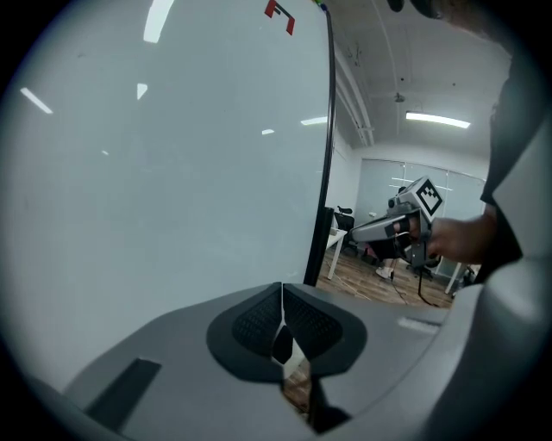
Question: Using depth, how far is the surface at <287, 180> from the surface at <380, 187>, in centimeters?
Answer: 328.4 cm

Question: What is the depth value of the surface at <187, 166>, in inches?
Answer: 2.5 in

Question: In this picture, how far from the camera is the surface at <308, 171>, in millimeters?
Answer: 156 mm

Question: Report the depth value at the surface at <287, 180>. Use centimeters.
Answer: 13.1 cm

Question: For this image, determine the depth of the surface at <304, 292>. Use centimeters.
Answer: 8.8 cm

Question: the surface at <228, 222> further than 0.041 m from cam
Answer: Yes

